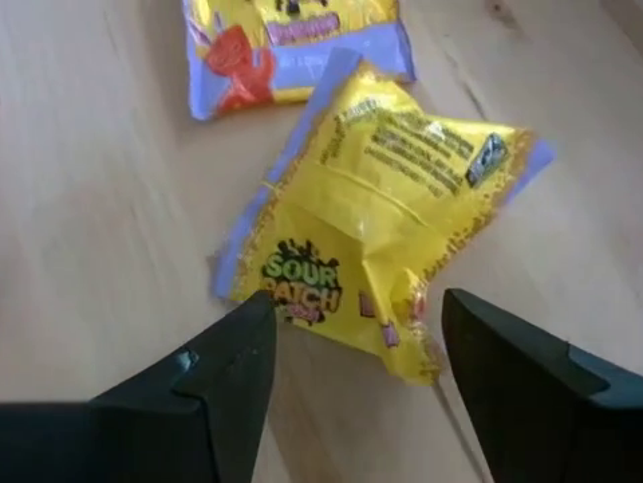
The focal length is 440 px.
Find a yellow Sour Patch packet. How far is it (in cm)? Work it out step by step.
Location: (373, 216)
Endpoints: (317, 332), (433, 116)
Span in pixels = √((433 - 317)² + (332 - 116)²) = 245 px
Physical span ≈ 6.1 cm
Distance = focal length × physical span / span in pixels = 440 × 6.1 / 245 = 11.0 cm
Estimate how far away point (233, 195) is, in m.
0.134
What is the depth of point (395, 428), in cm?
11.4
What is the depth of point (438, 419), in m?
0.115
